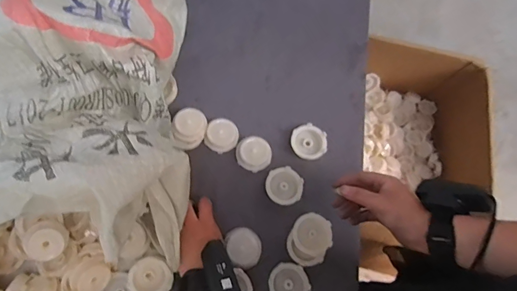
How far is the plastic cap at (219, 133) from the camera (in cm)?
58.9
